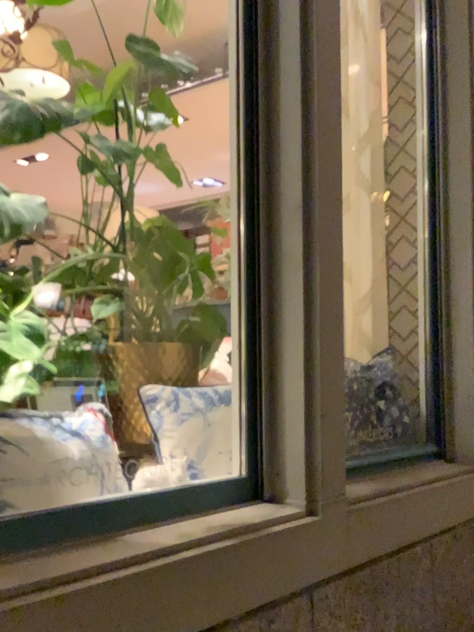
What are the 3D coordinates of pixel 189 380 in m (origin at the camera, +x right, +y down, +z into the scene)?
(-0.13, 0.18, 2.05)

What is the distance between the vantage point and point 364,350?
281cm

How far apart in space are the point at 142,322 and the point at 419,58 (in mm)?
1451

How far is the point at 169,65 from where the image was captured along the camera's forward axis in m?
1.68

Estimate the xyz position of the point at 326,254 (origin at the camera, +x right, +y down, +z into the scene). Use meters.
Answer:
(0.20, -0.14, 1.66)

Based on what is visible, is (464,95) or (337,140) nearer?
(337,140)

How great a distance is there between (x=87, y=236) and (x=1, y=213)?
44cm

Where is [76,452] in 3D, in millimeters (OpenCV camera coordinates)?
(-305, 261, 1396)

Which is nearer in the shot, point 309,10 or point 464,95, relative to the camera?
point 309,10

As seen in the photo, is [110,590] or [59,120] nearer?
[110,590]

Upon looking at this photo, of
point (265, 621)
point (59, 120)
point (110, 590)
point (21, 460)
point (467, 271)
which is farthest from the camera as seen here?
point (467, 271)

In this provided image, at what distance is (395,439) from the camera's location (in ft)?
7.75

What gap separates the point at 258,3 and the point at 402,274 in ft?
4.11

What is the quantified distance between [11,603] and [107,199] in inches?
49.3

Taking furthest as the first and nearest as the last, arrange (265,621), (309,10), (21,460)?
(309,10) → (265,621) → (21,460)

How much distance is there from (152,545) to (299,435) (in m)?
0.49

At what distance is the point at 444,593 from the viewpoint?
2.06m

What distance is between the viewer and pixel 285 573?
1504 millimetres

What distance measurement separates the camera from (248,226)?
5.78 feet

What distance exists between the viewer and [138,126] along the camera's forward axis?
194 cm

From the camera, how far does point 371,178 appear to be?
286 cm

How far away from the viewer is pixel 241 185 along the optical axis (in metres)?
1.76

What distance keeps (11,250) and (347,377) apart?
1.06m
